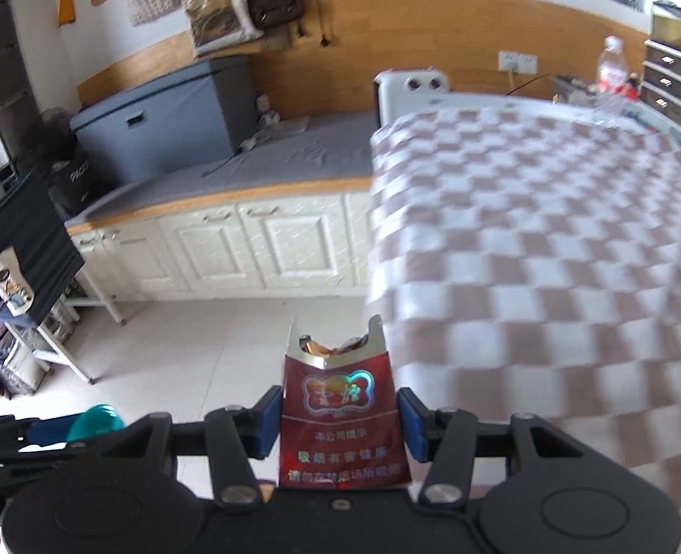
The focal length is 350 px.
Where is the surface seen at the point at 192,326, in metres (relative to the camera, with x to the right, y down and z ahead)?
(-0.600, 0.192, 1.312)

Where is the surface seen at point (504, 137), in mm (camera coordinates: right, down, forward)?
(259, -228, 485)

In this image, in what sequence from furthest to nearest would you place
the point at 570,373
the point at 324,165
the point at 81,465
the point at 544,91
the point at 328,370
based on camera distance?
the point at 544,91
the point at 324,165
the point at 570,373
the point at 328,370
the point at 81,465

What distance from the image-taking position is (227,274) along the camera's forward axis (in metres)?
1.288

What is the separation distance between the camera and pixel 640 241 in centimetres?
28.0

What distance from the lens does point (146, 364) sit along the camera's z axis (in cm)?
120.0

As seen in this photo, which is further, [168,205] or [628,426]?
[168,205]

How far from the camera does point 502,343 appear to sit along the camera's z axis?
0.220 meters

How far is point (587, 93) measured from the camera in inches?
35.31

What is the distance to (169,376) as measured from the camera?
114.3 cm

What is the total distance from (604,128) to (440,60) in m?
0.876

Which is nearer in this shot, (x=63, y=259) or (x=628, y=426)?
(x=628, y=426)

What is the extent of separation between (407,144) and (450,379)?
15.28 inches

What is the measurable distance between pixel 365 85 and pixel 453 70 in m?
0.362

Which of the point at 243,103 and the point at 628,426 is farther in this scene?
the point at 243,103

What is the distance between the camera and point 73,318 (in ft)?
4.664

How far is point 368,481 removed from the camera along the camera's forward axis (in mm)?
102

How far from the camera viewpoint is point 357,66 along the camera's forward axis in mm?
1214

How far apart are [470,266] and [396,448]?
0.208m

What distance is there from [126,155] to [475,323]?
1.426 meters

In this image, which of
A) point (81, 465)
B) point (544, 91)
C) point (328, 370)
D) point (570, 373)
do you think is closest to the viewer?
point (81, 465)

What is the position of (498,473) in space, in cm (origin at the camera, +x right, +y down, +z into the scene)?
(8.3, 10.1, 14.8)

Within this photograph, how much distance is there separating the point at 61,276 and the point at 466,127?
1.391m
